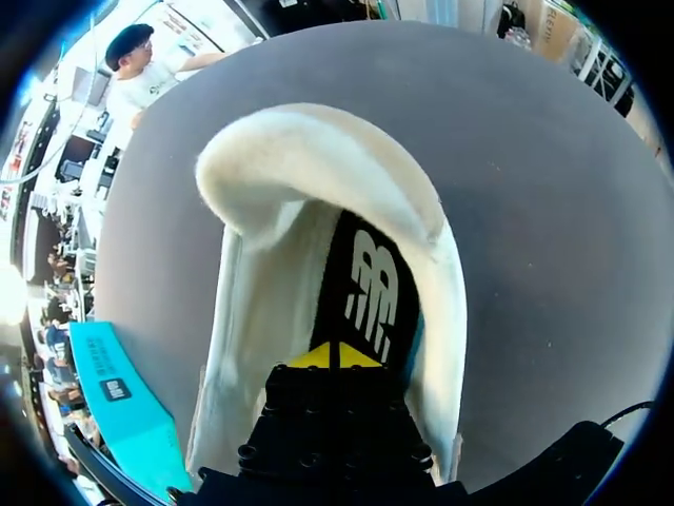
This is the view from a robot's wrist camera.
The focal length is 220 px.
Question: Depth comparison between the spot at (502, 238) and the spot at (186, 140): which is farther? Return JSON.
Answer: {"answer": "spot at (186, 140)"}

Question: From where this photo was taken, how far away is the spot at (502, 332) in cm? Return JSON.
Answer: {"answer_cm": 11.0}

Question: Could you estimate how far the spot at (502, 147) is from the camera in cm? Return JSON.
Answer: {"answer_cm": 11.8}

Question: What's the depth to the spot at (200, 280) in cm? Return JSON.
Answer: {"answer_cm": 19.4}

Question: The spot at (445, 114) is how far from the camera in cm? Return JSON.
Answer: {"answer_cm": 13.4}

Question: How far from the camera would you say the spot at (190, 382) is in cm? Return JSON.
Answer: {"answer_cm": 19.3}

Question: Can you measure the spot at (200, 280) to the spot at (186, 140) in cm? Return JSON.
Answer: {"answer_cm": 22.0}

